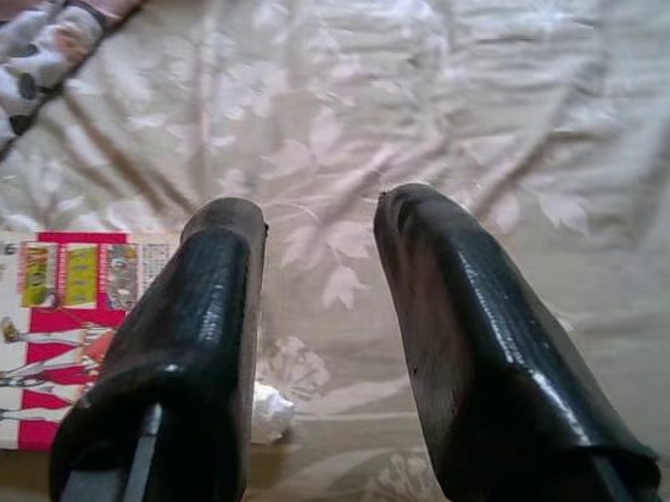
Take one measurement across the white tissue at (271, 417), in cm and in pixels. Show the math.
Real size ≈ 3.3 cm
Edges: (270, 442), (274, 389)
Size in pixels = sqrt((274 - 270)^2 + (442 - 389)^2) = 53 px
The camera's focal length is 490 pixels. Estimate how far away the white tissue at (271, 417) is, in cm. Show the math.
Depth = focal length * real size / size in pixels = 490 * 3.3 / 53 = 30.5 cm
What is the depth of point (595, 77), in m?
0.42
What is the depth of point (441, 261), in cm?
6.9
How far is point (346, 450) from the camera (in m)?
0.31
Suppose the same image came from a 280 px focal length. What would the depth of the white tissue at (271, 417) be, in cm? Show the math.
Depth = focal length * real size / size in pixels = 280 * 3.3 / 53 = 17.4 cm
